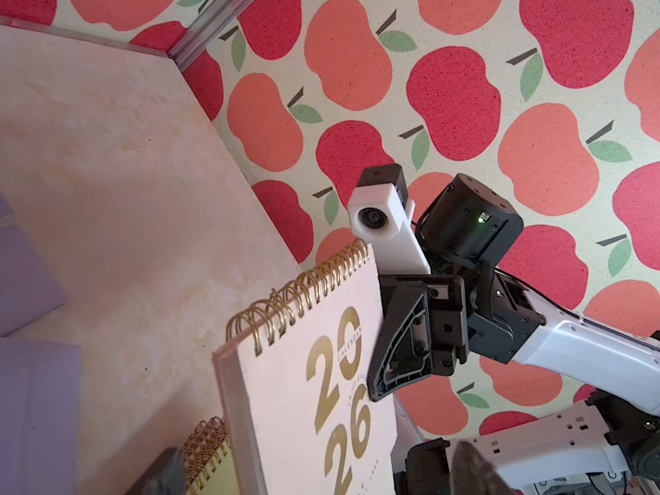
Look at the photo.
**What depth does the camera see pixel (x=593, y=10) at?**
0.605 metres

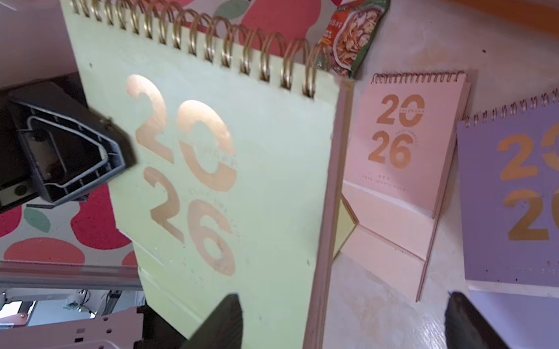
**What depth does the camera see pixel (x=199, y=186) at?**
0.149 metres

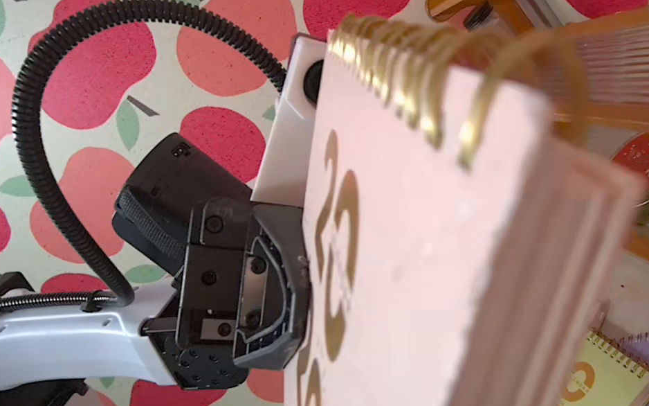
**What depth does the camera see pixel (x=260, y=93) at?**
0.766 metres

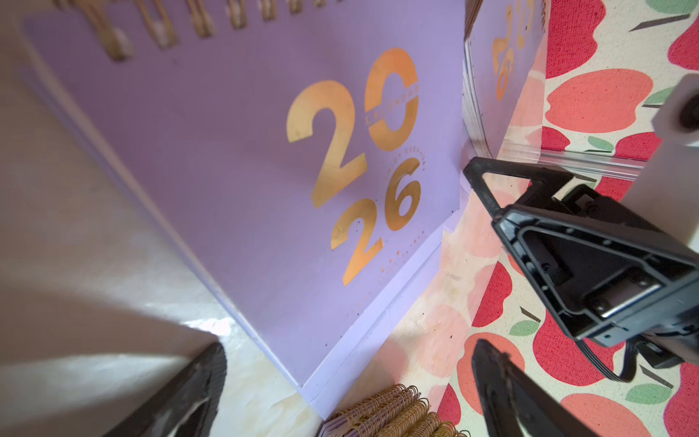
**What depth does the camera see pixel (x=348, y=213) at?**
0.113 metres

